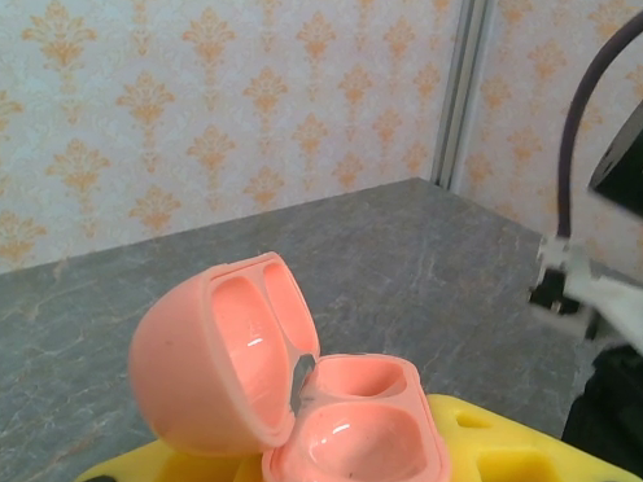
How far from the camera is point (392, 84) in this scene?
28.84 inches

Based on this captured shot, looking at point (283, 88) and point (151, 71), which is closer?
point (151, 71)

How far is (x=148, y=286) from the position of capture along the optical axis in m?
0.52

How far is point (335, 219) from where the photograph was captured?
681 mm

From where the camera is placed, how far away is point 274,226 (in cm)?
65.2

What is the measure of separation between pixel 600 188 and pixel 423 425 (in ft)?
0.56

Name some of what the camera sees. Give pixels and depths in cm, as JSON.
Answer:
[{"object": "case", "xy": [354, 446], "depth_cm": 6.5}]

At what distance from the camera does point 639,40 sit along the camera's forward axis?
59.3cm

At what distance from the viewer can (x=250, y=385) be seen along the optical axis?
0.07m

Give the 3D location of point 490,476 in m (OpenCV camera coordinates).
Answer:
(0.023, 0.032, 0.067)

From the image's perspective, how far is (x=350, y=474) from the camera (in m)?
0.06

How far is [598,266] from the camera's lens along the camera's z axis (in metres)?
0.62

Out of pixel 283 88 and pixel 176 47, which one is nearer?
pixel 176 47

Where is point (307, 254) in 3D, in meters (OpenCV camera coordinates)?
(-0.015, 0.016, 0.594)

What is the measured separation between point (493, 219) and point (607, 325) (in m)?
0.48

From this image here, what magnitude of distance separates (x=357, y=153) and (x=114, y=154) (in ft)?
1.12

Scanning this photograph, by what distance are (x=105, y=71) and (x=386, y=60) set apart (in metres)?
0.38
